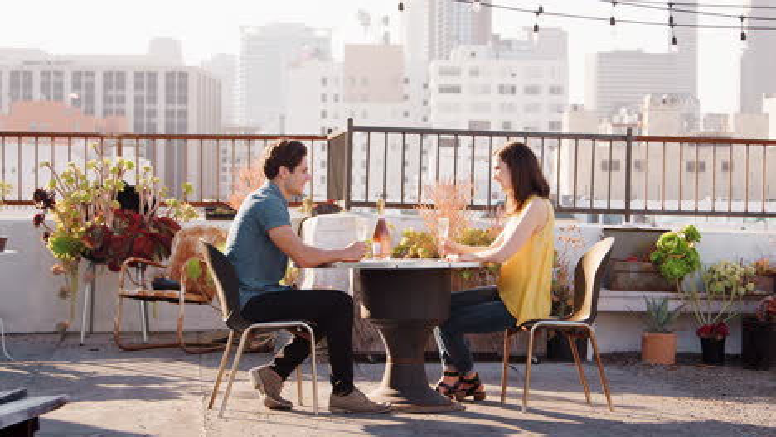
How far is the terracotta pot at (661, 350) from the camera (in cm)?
868.8
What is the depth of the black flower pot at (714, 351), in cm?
875.0
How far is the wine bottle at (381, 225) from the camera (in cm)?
628.9
